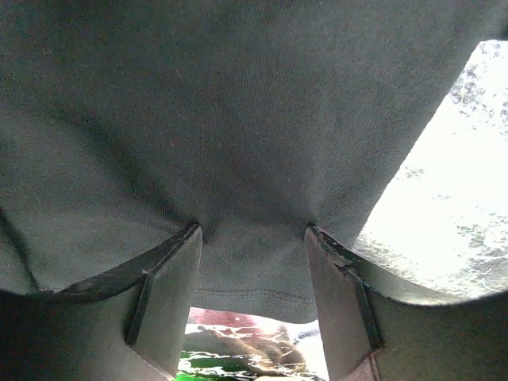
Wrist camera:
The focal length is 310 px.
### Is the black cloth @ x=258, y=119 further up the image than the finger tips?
Yes.

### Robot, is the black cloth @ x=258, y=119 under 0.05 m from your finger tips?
No.

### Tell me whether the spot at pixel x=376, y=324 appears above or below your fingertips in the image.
Below.

